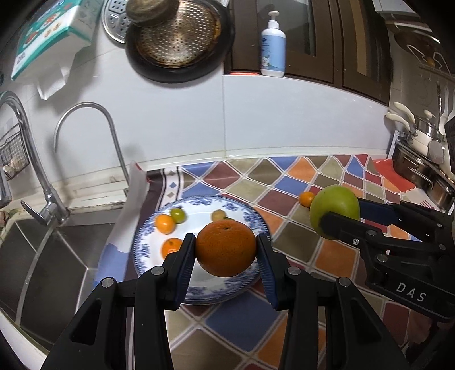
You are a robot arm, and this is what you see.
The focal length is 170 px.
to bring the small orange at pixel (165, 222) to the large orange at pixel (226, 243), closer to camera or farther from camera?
closer

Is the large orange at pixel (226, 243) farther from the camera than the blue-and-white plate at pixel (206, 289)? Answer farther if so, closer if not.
closer

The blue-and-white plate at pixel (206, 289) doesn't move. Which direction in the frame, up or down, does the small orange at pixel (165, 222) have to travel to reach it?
down

